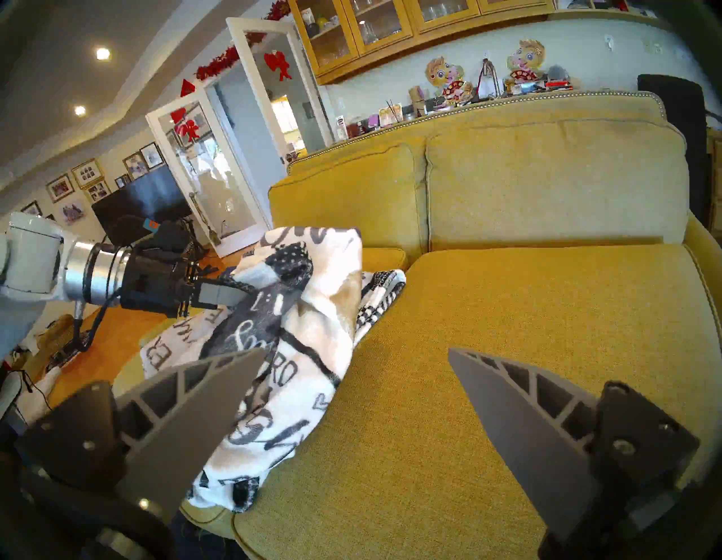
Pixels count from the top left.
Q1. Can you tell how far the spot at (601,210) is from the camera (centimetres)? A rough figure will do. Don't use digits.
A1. Forty-nine centimetres.

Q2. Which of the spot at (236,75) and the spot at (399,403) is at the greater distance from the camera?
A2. The spot at (236,75).

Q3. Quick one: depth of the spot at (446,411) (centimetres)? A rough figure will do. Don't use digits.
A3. Twenty-nine centimetres.

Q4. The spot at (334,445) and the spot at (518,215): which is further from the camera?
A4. The spot at (518,215).

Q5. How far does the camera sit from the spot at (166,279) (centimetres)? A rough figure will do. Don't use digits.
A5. Thirty centimetres.

